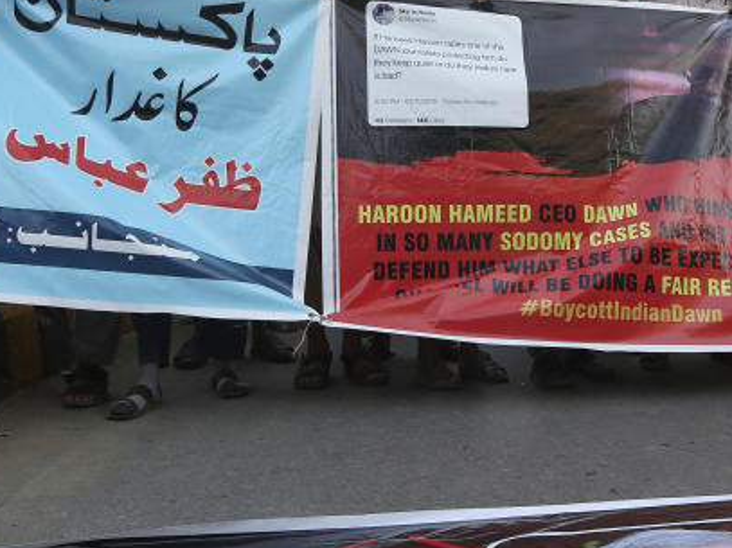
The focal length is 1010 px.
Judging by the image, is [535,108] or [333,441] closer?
[333,441]

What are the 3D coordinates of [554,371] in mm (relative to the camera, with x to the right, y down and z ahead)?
(851, 436, 4469)

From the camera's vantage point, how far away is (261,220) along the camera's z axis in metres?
4.29

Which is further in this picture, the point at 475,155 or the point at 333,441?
the point at 475,155

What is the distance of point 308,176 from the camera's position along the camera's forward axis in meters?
4.35

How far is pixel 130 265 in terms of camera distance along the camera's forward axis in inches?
165

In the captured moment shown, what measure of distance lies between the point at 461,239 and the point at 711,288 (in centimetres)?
112

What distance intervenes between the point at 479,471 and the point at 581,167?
1.70 meters

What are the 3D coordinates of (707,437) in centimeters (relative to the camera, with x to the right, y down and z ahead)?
(123, 59, 350)

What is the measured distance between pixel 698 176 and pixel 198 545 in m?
2.90

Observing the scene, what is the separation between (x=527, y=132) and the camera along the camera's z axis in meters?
4.40

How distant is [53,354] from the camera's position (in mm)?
5007

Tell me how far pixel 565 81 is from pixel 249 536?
9.02 feet

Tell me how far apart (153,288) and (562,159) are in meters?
1.78

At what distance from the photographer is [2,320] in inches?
177

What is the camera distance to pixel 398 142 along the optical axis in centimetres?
438

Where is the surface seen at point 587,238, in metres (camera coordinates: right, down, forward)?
(0.96, -0.16, 4.31)

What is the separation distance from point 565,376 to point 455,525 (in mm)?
2108

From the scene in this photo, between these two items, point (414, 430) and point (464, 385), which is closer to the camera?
point (414, 430)

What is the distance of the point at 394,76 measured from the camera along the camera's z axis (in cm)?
443

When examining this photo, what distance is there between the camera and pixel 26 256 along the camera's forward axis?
164 inches
